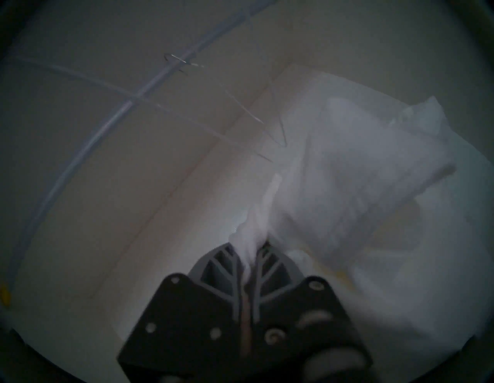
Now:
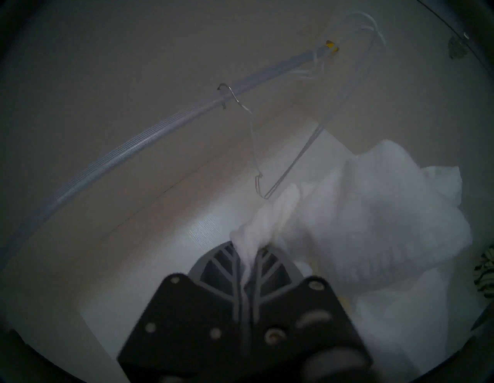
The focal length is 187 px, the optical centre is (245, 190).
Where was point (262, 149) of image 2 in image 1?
[268, 115]
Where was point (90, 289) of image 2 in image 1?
[122, 305]
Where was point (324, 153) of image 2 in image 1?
[340, 98]
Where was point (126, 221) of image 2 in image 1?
[145, 227]
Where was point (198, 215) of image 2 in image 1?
[215, 202]
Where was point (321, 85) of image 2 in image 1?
[310, 29]
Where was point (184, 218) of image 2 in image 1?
[202, 208]
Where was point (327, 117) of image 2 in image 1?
[330, 60]
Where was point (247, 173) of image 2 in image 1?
[258, 144]
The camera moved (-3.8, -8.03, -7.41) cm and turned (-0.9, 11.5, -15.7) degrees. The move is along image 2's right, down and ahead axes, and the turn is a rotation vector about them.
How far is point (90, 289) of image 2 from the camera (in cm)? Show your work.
Match in image 1: (122, 305)
Lens distortion: too large to triangulate
Estimated depth ≈ 39.5 cm
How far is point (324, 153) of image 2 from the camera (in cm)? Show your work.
Match in image 1: (340, 98)
Lens distortion: too large to triangulate
Estimated depth ≈ 65.1 cm
